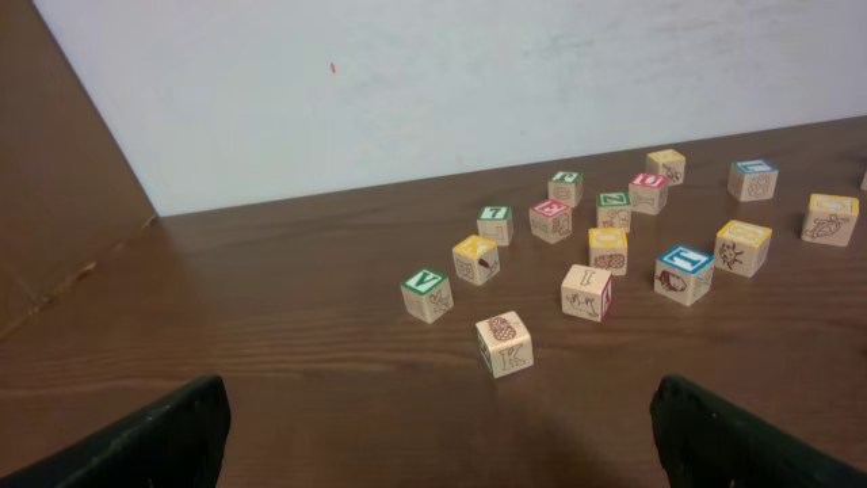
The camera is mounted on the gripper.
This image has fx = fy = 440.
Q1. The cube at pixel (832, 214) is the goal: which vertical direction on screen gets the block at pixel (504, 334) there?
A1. up

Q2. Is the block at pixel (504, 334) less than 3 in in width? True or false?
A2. True

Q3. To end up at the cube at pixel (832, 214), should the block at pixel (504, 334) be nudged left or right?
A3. right

